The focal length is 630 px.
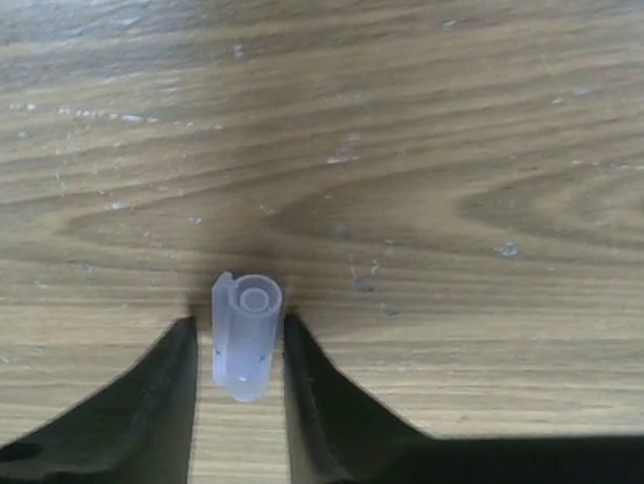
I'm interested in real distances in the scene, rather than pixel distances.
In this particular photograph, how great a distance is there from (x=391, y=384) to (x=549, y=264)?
0.191 feet

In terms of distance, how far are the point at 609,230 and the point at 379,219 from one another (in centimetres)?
4.1

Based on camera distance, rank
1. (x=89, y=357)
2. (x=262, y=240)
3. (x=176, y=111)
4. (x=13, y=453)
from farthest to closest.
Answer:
(x=89, y=357)
(x=262, y=240)
(x=176, y=111)
(x=13, y=453)

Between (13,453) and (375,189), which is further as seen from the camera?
(375,189)

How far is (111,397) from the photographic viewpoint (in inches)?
3.70

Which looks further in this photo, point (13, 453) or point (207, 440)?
point (207, 440)

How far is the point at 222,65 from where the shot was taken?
0.315ft

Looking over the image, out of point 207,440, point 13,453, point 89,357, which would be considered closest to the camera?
point 13,453

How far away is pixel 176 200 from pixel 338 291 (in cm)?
4.1

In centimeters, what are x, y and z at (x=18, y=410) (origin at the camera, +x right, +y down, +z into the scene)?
(-10.3, 5.7, 20.1)

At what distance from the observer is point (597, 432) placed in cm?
18.1

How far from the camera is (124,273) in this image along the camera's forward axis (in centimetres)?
13.8

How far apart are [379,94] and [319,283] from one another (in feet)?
0.162

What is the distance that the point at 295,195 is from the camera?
0.116 metres

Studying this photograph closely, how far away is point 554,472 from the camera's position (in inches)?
1.35

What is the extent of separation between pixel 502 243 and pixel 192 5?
0.071 meters

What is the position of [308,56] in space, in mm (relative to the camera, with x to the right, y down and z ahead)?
(-2, -28, 94)

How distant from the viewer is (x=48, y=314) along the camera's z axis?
154mm

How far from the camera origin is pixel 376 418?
0.088 metres

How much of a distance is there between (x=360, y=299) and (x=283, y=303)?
18mm

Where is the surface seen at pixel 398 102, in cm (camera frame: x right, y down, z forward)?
(1.2, -2.2, 9.9)

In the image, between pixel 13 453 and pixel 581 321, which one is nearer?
pixel 13 453

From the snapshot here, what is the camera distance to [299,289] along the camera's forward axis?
137mm
